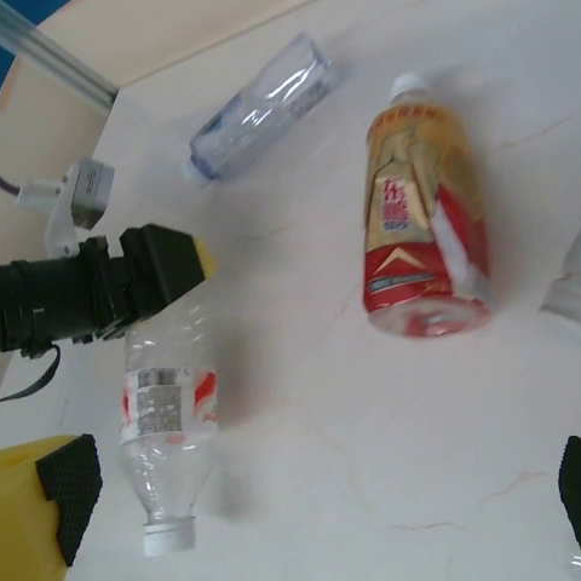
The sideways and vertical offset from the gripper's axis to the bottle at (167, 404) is 11cm to the left and 14cm down.
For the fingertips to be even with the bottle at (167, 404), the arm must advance 18cm.
